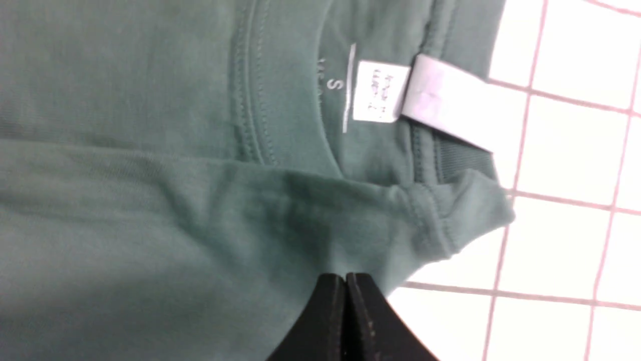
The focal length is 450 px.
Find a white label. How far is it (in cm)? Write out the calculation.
Location: (381, 78)
Edges: (376, 121), (384, 63)
Size in pixels = √((384 − 376)² + (121 − 63)²) = 59 px
Actual size ≈ 2.1 cm
Depth = focal length × actual size / size in pixels = 450 × 2.1 / 59 = 16.0 cm
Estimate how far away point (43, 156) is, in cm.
13.5
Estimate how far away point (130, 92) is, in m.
0.14
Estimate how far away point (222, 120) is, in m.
0.15
